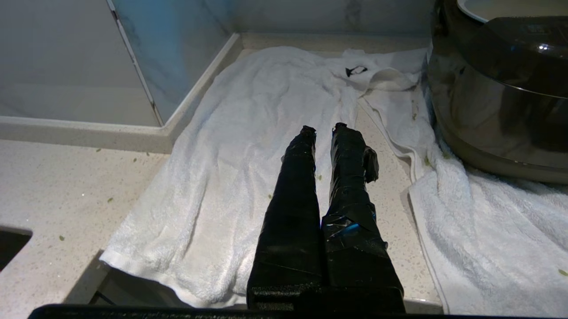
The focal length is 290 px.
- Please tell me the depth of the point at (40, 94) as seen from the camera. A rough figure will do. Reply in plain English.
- I'd estimate 18 inches.
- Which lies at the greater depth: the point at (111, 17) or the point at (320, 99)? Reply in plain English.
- Looks like the point at (320, 99).
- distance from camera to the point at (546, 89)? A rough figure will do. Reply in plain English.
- Close to 11 inches.
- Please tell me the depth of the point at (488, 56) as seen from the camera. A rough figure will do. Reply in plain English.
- Approximately 12 inches.
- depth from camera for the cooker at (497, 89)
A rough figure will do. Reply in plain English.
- I'd estimate 12 inches.
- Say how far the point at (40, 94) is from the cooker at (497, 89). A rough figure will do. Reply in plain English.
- Close to 25 inches.
